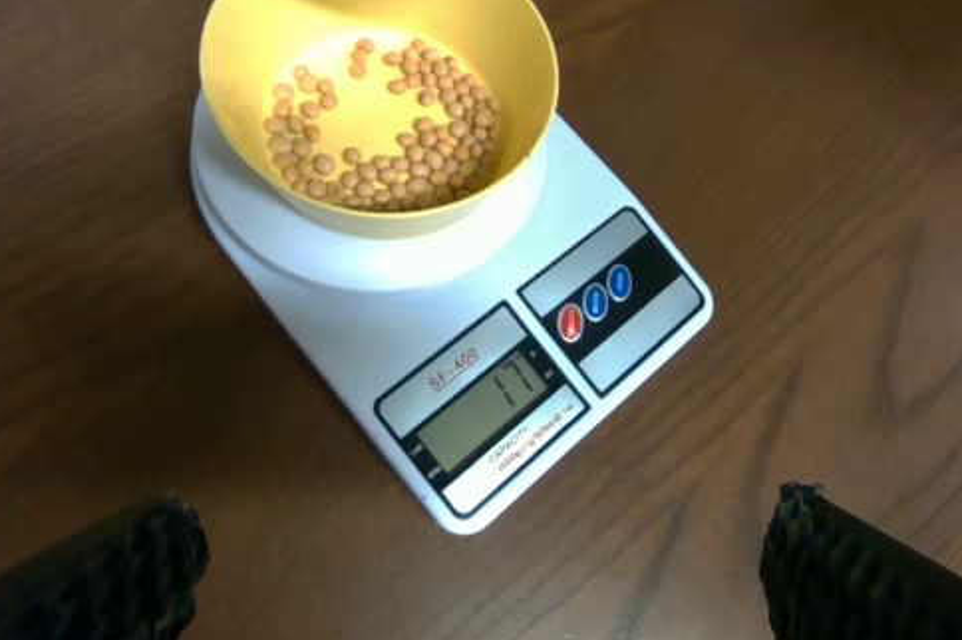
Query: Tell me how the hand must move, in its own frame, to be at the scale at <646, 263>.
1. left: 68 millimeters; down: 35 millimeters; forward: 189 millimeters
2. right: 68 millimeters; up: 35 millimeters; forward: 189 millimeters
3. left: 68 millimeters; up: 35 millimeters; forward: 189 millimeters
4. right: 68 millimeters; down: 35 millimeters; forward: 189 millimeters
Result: 4.
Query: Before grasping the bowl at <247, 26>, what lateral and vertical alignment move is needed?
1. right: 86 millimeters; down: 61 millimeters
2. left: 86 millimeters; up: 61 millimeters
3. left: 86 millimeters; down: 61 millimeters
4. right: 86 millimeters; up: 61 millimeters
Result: 2.
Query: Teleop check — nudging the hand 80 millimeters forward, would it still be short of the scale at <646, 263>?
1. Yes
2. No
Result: 1.
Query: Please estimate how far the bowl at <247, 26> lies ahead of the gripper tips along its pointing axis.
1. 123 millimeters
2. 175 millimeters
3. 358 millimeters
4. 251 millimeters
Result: 2.
